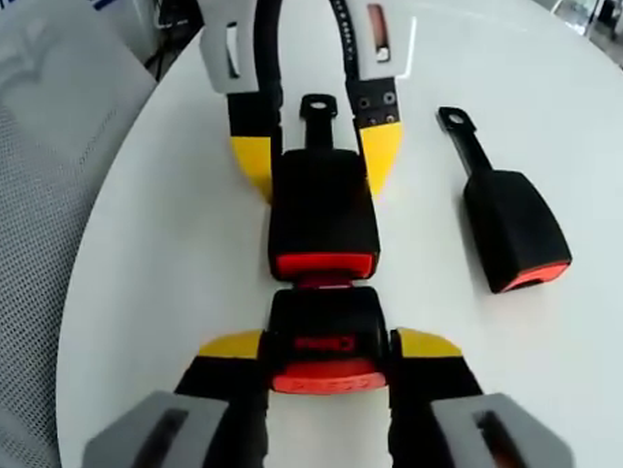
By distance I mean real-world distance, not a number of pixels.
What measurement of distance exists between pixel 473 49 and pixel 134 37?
223.2 cm

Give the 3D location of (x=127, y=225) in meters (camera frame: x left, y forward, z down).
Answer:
(0.123, 0.167, -0.003)

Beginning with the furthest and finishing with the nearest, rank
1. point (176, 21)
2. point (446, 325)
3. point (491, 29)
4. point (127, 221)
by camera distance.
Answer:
point (176, 21)
point (491, 29)
point (127, 221)
point (446, 325)

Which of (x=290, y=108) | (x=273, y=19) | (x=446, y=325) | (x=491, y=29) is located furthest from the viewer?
(x=491, y=29)

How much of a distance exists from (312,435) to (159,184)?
181 millimetres

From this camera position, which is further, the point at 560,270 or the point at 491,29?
the point at 491,29

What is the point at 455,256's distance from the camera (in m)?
0.149

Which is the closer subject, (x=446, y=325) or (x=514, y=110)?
(x=446, y=325)

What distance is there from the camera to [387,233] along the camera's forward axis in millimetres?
158

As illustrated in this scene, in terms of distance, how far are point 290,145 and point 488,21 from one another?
0.512 metres

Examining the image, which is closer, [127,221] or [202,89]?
[127,221]

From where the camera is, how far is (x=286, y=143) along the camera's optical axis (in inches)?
7.72

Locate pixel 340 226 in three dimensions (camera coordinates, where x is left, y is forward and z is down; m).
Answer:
(-0.013, 0.126, -0.003)

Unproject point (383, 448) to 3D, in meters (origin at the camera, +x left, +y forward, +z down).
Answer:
(-0.032, 0.104, 0.101)

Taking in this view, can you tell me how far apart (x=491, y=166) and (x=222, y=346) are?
0.628ft

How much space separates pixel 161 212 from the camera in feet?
0.558

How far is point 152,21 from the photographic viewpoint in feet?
4.799

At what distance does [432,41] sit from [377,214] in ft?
0.925

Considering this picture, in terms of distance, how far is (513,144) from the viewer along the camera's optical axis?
192mm

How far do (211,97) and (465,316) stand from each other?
0.257 metres

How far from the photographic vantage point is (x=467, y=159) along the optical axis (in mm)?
175

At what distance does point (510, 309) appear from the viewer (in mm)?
131

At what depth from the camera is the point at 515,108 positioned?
21.6cm
